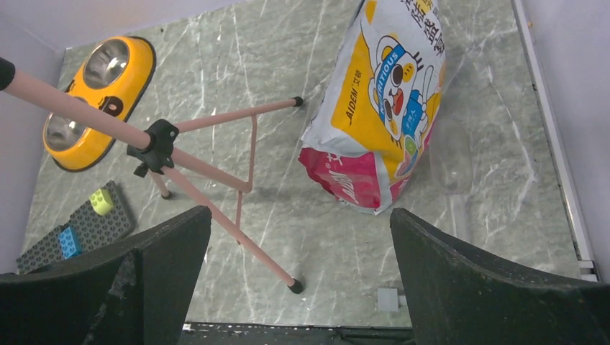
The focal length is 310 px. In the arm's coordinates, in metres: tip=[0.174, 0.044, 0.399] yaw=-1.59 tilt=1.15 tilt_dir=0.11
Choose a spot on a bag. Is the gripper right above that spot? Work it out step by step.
Bag: pixel (374, 108)
Where the gripper would land: (379, 242)
Error right in the image ≈ 0.025 m
Error up in the image ≈ 0.129 m
Image right, in the arm's axes = (cos(yaw), sin(yaw)) = (cos(-1.59), sin(-1.59)) = (-0.019, -1.000)
Image up, in the arm's axes = (-sin(yaw), cos(yaw)) = (1.000, -0.019)
Move = error right × image right + error up × image up = 0.025 × (-0.019, -1.000) + 0.129 × (1.000, -0.019) = (0.129, -0.027) m
Target = tip + move = (0.174, 0.044) + (0.129, -0.027) = (0.303, 0.017) m
Distance to move = √(0.129² + (-0.027)²) = 0.132 m
Lined up (within 0.02 m)? 0.132 ≥ 0.02, so no
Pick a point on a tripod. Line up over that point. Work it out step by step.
Tripod: pixel (155, 144)
Where the gripper would land: (379, 242)
Error right in the image ≈ -0.210 m
Error up in the image ≈ 0.098 m
Image right, in the arm's axes = (cos(yaw), sin(yaw)) = (cos(-1.59), sin(-1.59)) = (-0.019, -1.000)
Image up, in the arm's axes = (-sin(yaw), cos(yaw)) = (1.000, -0.019)
Move = error right × image right + error up × image up = -0.210 × (-0.019, -1.000) + 0.098 × (1.000, -0.019) = (0.102, 0.208) m
Target = tip + move = (0.174, 0.044) + (0.102, 0.208) = (0.276, 0.252) m
Distance to move = √(0.102² + 0.208²) = 0.232 m
Lined up before the move (within 0.02 m)? 0.232 ≥ 0.02, so no
